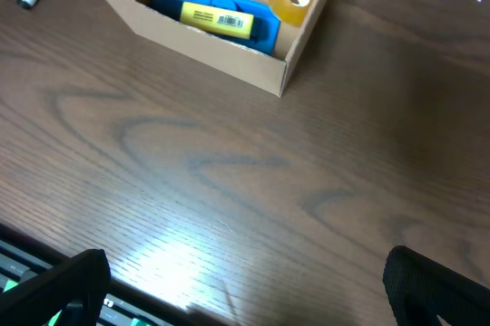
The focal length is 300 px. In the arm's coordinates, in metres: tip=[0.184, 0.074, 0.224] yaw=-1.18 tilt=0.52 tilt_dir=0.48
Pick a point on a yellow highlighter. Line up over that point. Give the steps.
Yellow highlighter: pixel (219, 21)
Where the gripper would land: (254, 211)
Gap right in the image ≈ -0.037 m
Gap up in the image ≈ 0.198 m
Image right, in the arm's axes = (cos(yaw), sin(yaw)) = (cos(-1.18), sin(-1.18)) = (0.381, -0.925)
Image up, in the arm's axes = (-sin(yaw), cos(yaw)) = (0.925, 0.381)
Move = gap right × image right + gap up × image up = -0.037 × (0.381, -0.925) + 0.198 × (0.925, 0.381) = (0.169, 0.110) m
Goal = tip + move = (0.184, 0.074) + (0.169, 0.110) = (0.353, 0.184) m
Distance to move = √(0.169² + 0.110²) = 0.202 m
Already lined up (within 0.02 m)? 0.202 ≥ 0.02, so no
